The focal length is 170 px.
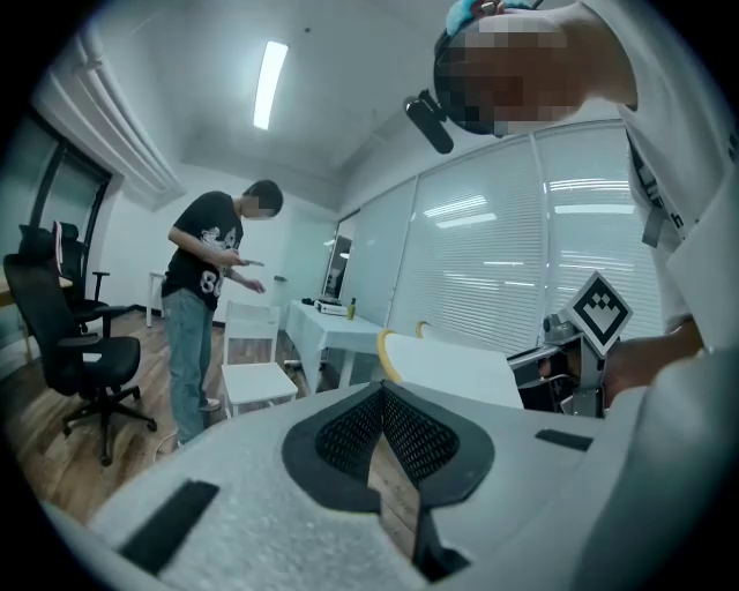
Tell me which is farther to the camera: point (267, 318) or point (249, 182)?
point (249, 182)

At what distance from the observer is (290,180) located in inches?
99.66

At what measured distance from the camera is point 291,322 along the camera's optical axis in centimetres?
164.7

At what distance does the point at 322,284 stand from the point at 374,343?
6.854ft

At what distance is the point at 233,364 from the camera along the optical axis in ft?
4.880

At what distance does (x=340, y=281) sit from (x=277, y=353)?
130.6cm

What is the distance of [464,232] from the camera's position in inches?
41.39

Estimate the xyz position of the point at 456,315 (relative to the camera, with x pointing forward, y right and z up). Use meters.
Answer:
(1.011, 0.499, -0.123)

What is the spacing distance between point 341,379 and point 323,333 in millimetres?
510

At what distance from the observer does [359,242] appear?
7.161 ft

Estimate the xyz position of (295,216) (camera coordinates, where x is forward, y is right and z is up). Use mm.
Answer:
(2656, -1364, 1350)

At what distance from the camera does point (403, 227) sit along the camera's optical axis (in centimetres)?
155.3

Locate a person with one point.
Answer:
[208, 301]

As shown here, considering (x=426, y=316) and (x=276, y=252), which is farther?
(x=276, y=252)

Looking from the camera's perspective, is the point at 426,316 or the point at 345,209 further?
the point at 345,209

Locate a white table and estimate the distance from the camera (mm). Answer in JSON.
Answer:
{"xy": [336, 336], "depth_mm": 1042}

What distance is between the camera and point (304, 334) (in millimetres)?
1289

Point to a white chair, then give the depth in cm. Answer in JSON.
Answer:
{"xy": [254, 375], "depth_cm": 88.2}

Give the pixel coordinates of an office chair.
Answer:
(82, 358)

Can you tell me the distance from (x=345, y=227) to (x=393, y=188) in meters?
1.297

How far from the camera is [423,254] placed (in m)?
1.313
